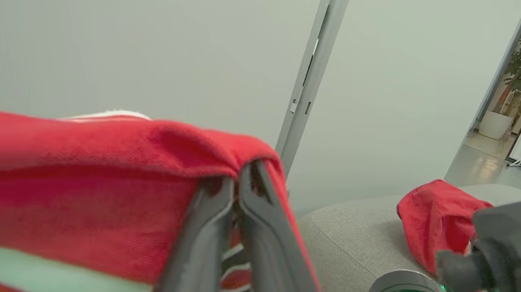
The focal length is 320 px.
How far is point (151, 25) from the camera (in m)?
0.57
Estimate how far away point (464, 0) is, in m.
0.96
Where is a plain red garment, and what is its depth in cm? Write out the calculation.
Pixel: (435, 229)
Edge pixels: (415, 257), (455, 187)
Span in the image = sqrt((455 - 415)**2 + (257 - 187)**2) = 81 px
Real span ~ 12.9 cm
Depth = focal length * real span / span in the image = 320 * 12.9 / 81 = 51.0 cm
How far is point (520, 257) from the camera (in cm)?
9.2
